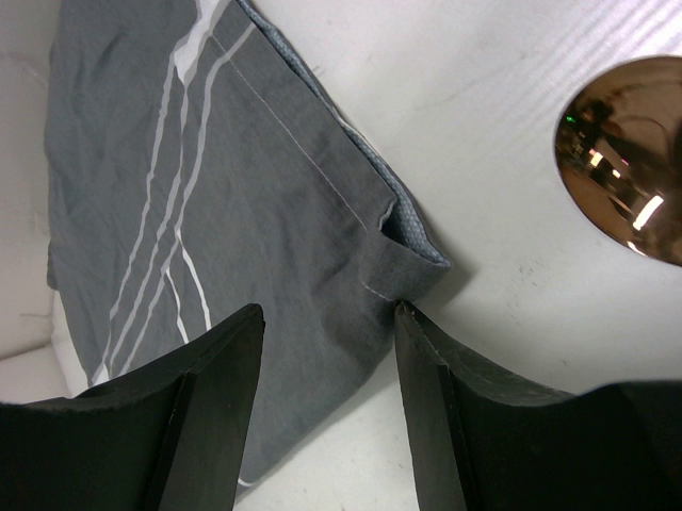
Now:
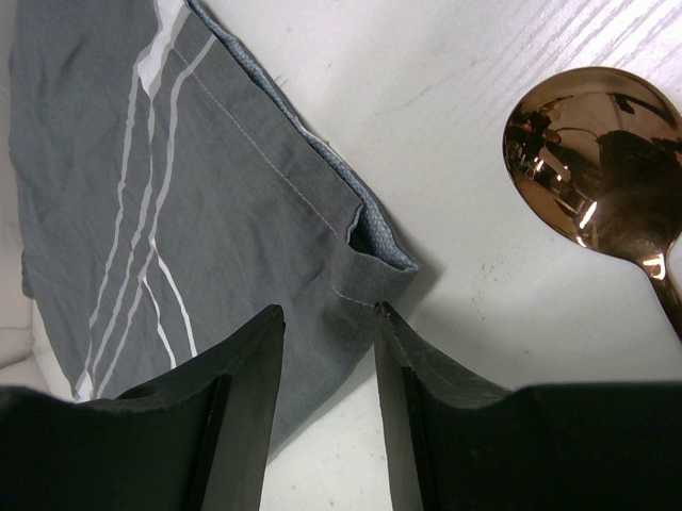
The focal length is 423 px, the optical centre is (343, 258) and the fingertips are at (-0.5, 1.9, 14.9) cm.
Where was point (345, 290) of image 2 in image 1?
[371, 280]
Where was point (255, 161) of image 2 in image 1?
[287, 148]
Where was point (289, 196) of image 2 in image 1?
[320, 185]
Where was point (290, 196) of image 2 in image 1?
[321, 185]
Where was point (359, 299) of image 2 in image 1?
[384, 293]
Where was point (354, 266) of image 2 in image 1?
[384, 254]
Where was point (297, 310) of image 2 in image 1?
[317, 305]
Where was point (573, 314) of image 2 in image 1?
[618, 323]
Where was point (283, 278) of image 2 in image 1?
[307, 271]
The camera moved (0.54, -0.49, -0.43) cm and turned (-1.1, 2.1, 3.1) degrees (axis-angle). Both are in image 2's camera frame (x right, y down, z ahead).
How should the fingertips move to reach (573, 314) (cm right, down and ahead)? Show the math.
Match in image 1: (618, 323)
Lens distortion: small
With the camera's turn undone = (618, 323) rotated by (1.1, -2.1, -3.1) degrees = (599, 299)
Shift in x = 599 - 573 = 26 px
Pixels from centre = 599 - 343 = 256 px
Depth = (focal length · move right - pixels from centre · move ahead) / shift = (423 · 0.54 - 256 · (-0.43)) / 26 = (228.42 - (-110.08)) / 26 = 338.5 / 26 = 13.0 cm
Right of the camera = (x - centre x) · depth / focal length = (573 - 343) · 13.0 / 423 = 7.1 cm
Down from the camera = (y - centre y) · depth / focal length = (314 - 258) · 13.0 / 423 = 1.7 cm
From the fingertips = (right, down, depth) - fingertips = (7.1, 1.7, 13.0) - (-0.5, 1.9, 14.9) = (7.6, -0.2, -1.9) cm
Between the fingers? no
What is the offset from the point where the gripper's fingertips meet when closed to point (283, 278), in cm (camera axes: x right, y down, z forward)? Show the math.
Match in image 1: (307, 271)
Lens distortion: small, but the shift is too small to rely on once the turn is undone
Depth ≈ 20.6 cm
Right of the camera = (x - centre x) · depth / focal length = (283 - 343) · 20.6 / 423 = -2.9 cm
Down from the camera = (y - centre y) · depth / focal length = (278 - 258) · 20.6 / 423 = 1.0 cm
From the fingertips = (right, down, depth) - fingertips = (-2.9, 1.0, 20.6) - (-0.5, 1.9, 14.9) = (-2.4, -0.9, 5.7) cm
Between the fingers? no
